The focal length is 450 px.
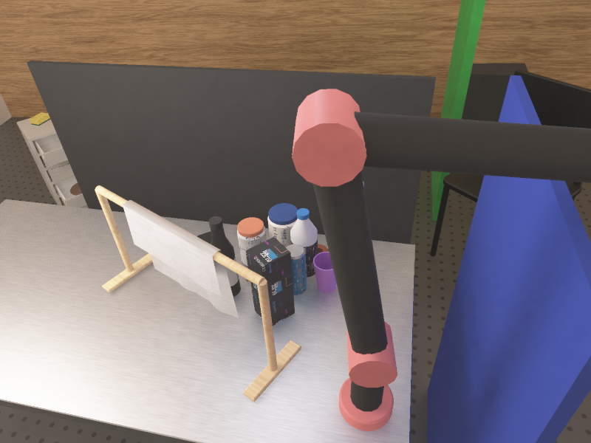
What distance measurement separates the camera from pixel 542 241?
25.28 inches

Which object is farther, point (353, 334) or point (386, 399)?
point (386, 399)

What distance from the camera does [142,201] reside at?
1.877m

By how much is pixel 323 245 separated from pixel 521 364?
0.647m

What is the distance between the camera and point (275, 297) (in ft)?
3.327

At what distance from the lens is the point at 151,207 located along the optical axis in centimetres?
188.8

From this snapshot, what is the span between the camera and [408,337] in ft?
3.356

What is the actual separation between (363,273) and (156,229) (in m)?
0.494

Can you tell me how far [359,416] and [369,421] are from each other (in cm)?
2.0

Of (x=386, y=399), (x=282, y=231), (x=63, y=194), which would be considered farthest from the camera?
(x=63, y=194)

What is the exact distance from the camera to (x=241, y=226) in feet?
3.832

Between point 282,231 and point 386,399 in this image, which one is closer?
point 386,399

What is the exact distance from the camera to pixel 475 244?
1.110 meters

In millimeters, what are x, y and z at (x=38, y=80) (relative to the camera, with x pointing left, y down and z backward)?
(923, -507, -1606)

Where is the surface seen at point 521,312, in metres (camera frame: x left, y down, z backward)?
(-0.354, 0.143, -0.703)

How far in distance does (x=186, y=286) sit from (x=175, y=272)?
41 mm

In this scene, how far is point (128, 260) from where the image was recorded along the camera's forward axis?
119.0cm
